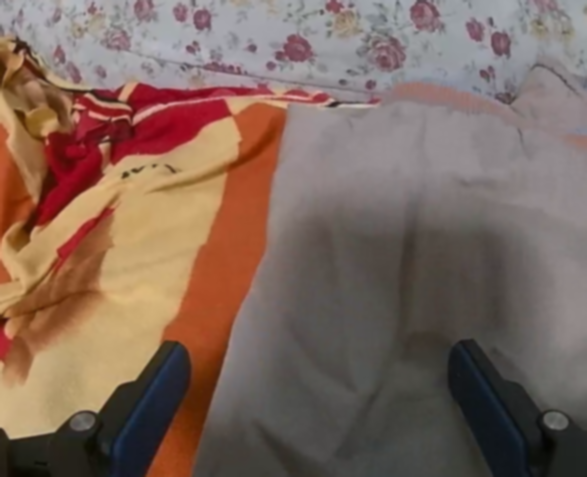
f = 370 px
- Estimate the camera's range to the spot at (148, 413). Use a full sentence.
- The distance from the camera to the spot at (148, 413) comes out to 8.1 cm.
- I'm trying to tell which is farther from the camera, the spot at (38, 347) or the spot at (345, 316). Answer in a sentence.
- Between the spot at (345, 316) and the spot at (38, 347), the one that lies farther from the camera is the spot at (38, 347).
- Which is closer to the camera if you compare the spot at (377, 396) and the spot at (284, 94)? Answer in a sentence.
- Looking at the spot at (377, 396) and the spot at (284, 94), the camera sits closer to the spot at (377, 396).
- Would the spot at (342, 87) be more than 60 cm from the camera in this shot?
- No.
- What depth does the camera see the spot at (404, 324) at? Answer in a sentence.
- Along the camera's viewing axis, the spot at (404, 324) is 11.8 cm out.
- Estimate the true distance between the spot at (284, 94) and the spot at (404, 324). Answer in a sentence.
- The direct distance between the spot at (284, 94) and the spot at (404, 324) works out to 24.2 cm.
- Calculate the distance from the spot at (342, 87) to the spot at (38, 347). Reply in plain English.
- Straight-line distance, the spot at (342, 87) to the spot at (38, 347): 28.8 cm.
